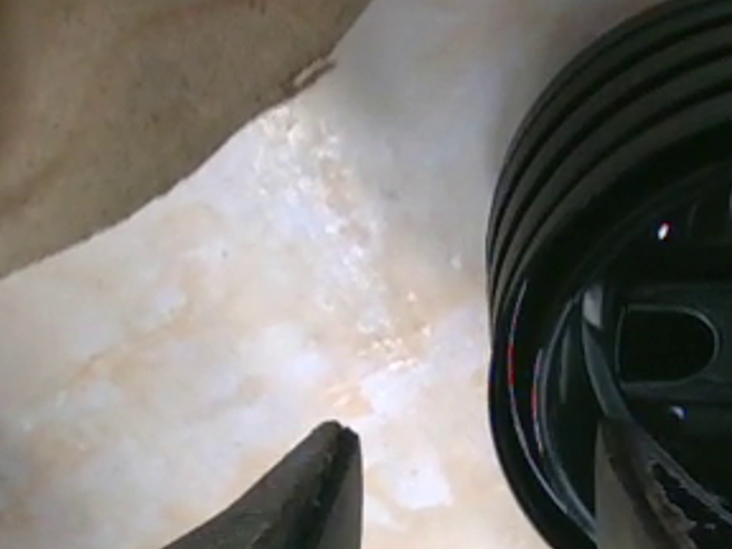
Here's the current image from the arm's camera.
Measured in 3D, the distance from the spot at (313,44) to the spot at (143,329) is 4.7 inches.
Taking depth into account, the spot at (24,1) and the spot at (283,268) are 3.8 inches apart.
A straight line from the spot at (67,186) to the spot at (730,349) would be 3.7 inches long.
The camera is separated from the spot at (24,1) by 4.7 inches.
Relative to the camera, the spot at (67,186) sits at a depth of 4.6 inches.
